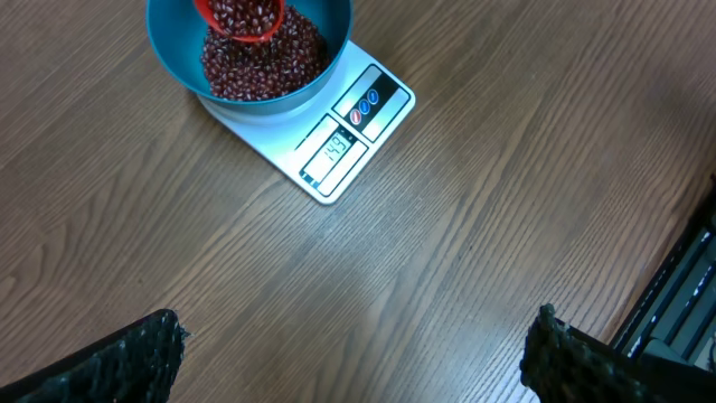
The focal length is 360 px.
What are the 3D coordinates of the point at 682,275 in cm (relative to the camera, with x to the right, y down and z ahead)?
(32.8, 7.4, 36.4)

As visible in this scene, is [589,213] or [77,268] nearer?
[77,268]

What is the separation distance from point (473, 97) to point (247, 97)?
0.24 metres

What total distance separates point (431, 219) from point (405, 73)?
6.53 inches

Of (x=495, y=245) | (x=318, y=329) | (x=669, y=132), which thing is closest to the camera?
(x=318, y=329)

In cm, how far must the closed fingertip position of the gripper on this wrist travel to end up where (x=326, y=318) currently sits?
27.1

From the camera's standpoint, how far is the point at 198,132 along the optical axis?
38.1cm

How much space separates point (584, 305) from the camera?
0.37m

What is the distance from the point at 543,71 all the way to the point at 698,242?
24.1cm

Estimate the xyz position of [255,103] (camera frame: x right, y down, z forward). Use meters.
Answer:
(-0.080, -0.077, 0.281)

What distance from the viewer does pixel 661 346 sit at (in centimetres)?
34.6

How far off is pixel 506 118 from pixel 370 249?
209 millimetres

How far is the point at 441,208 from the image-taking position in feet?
1.24

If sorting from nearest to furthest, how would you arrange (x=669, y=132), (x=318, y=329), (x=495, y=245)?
1. (x=318, y=329)
2. (x=495, y=245)
3. (x=669, y=132)

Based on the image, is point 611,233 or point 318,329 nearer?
point 318,329

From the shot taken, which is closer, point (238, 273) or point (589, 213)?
point (238, 273)

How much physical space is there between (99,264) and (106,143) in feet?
0.41

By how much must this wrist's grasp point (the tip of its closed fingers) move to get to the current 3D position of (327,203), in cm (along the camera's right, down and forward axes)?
(-3.0, -3.3, 26.4)

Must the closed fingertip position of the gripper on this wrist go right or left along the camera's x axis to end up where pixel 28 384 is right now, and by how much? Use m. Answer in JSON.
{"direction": "left", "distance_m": 0.052}

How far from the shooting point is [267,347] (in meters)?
0.34

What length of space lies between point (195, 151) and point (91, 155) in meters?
0.11

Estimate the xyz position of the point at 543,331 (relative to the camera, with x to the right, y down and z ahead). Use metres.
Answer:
(0.045, 0.032, 0.088)

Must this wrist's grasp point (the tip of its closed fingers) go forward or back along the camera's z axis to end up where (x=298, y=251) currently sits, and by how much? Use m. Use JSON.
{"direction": "forward", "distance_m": 0.268}

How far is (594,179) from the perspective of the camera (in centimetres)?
39.2

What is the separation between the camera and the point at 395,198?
0.38m

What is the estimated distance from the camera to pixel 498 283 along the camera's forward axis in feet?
1.20

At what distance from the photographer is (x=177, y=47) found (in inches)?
12.50
